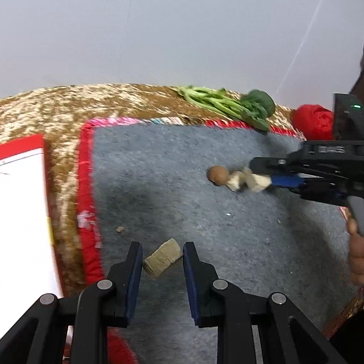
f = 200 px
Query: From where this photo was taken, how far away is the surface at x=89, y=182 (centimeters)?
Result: 18.2 centimeters.
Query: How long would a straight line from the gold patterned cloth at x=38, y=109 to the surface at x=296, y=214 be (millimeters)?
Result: 422 millimeters.
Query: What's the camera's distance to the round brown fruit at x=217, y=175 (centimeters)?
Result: 23.5 centimeters.
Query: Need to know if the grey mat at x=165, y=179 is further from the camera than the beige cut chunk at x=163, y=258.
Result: Yep.
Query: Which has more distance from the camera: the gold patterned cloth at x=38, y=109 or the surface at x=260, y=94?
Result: The surface at x=260, y=94.
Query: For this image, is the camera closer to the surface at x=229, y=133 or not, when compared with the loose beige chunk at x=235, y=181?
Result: Nope.
